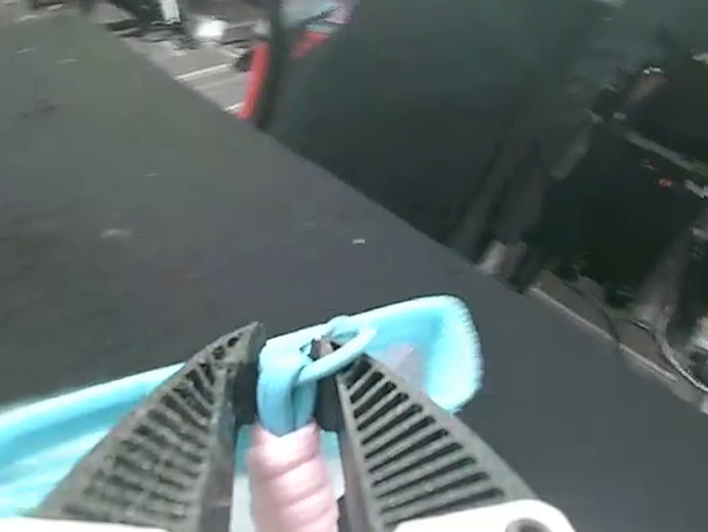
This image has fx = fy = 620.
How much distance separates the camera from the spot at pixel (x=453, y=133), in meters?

0.655

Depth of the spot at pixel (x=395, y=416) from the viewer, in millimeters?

103

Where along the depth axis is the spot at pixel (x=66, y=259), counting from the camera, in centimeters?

41.5

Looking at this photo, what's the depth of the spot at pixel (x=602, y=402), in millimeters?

434

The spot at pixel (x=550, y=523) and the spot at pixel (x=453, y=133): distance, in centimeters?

60.3

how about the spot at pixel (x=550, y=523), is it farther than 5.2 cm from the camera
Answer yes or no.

yes

